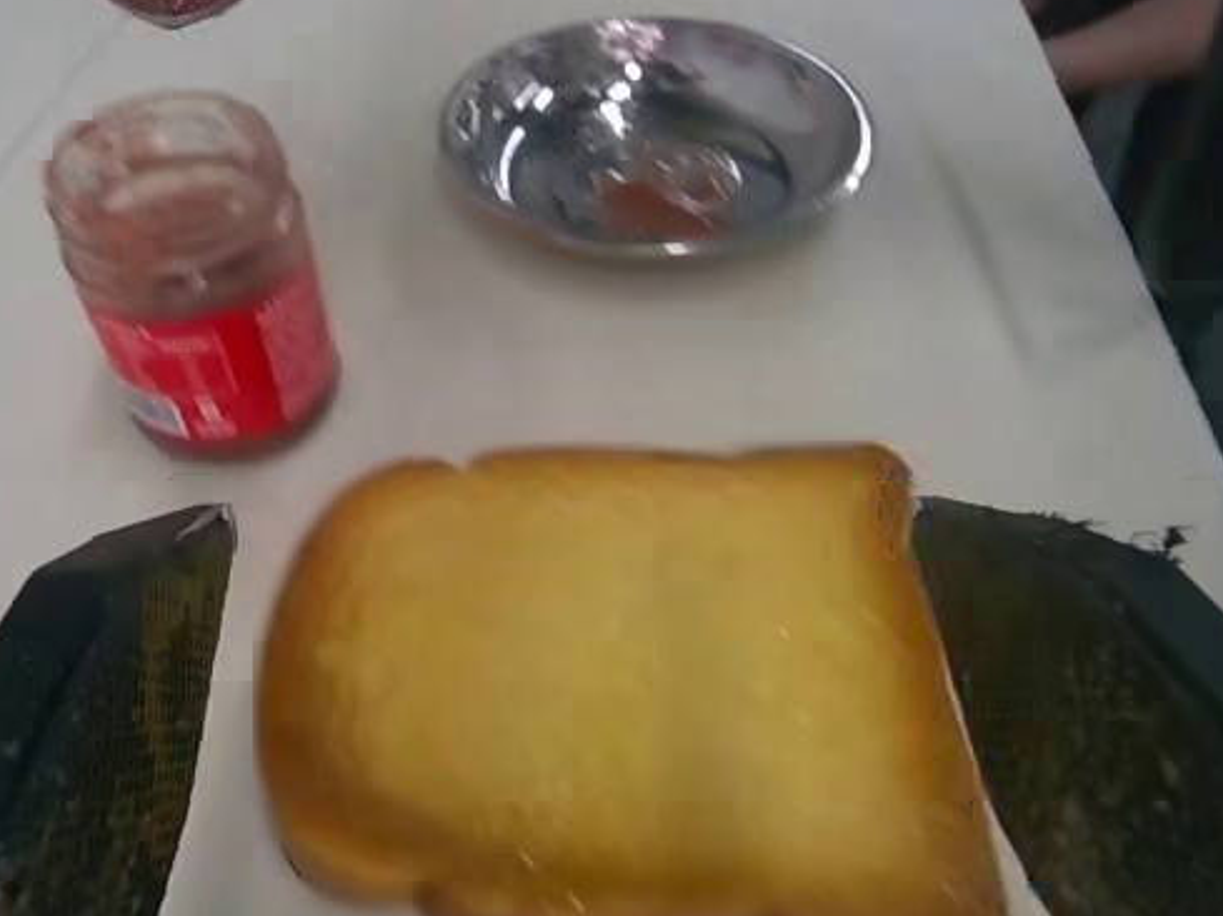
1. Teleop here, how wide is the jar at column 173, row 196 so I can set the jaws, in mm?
around 55 mm
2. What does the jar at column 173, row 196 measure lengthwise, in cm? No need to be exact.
around 9 cm
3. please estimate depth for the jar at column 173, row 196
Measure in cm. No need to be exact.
around 23 cm
